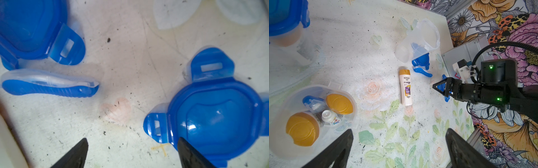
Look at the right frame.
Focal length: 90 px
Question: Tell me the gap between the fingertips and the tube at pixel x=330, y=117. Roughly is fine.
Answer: About 12 cm from the tube at pixel x=330, y=117.

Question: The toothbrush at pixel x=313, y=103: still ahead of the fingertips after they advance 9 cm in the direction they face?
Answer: no

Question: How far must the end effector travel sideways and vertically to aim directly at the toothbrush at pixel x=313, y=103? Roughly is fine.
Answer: That's 12 cm to the left and 0 cm up.

